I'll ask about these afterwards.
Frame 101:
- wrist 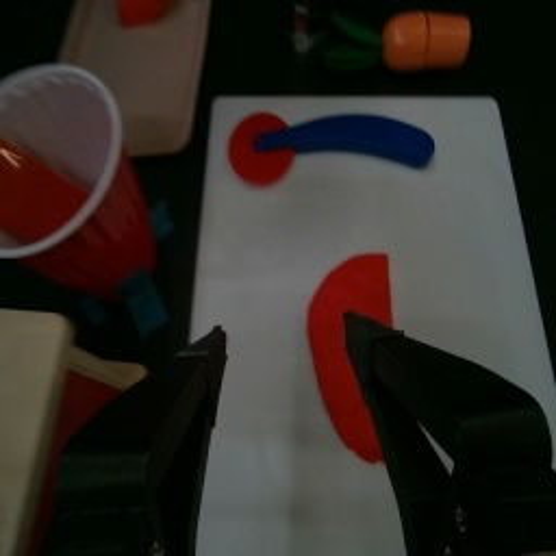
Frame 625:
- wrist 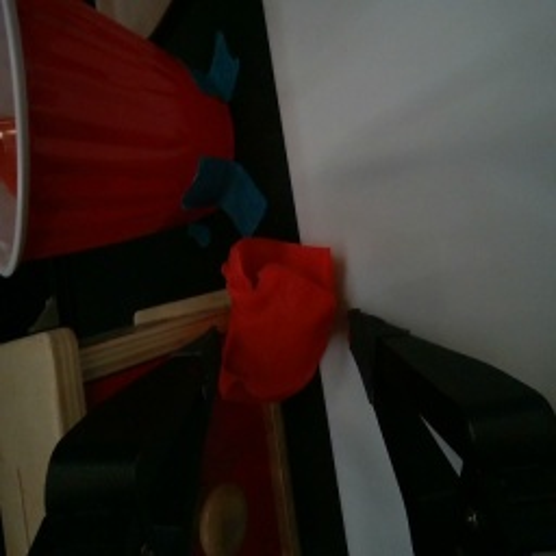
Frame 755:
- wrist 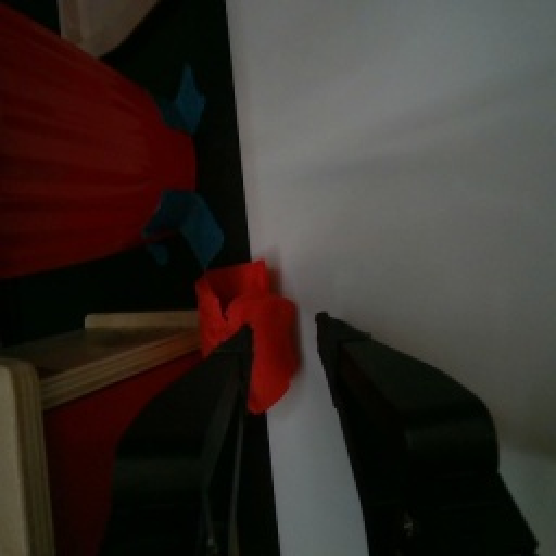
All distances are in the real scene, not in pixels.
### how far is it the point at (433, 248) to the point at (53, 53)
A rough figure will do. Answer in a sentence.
It comes to 16cm.

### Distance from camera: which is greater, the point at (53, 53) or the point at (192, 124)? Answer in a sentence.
The point at (192, 124) is the farther one.

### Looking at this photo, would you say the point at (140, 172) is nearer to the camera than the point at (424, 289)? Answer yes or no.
no

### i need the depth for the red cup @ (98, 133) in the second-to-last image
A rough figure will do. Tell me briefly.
13cm from the camera.

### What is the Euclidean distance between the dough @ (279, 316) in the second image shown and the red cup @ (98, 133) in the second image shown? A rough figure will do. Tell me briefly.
Roughly 9cm.

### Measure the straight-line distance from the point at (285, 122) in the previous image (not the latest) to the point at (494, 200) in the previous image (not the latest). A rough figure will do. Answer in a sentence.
It's about 10cm.

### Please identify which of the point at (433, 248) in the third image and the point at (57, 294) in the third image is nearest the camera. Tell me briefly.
the point at (433, 248) in the third image

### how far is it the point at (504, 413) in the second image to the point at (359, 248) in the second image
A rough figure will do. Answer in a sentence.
It's about 8cm.

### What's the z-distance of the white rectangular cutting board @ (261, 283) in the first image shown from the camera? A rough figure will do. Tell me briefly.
Somewhere near 27cm.

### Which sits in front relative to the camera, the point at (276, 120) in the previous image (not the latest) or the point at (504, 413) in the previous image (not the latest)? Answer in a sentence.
The point at (504, 413) in the previous image (not the latest) sits closer.

